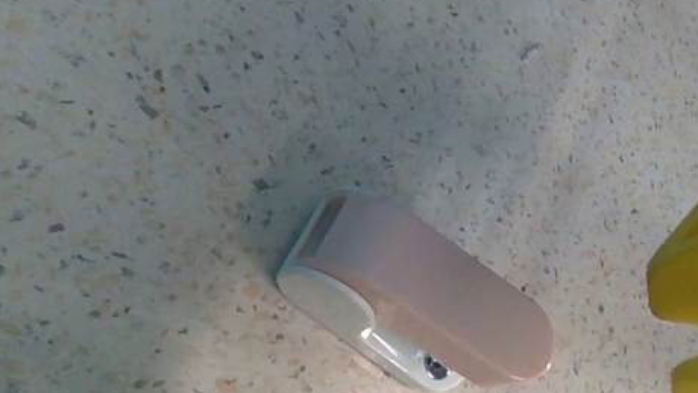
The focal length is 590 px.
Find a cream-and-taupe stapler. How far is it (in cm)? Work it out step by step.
Pixel: (371, 272)
Edge pixels: (306, 226), (520, 378)
Apparent size = sqrt((520 - 306)^2 + (378 - 226)^2) = 262 px
Real size: about 6.2 cm
Depth = focal length * real size / apparent size = 590 * 6.2 / 262 = 14.0 cm
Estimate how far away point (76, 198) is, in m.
0.13
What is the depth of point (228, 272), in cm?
14.4
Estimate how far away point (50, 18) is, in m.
0.13
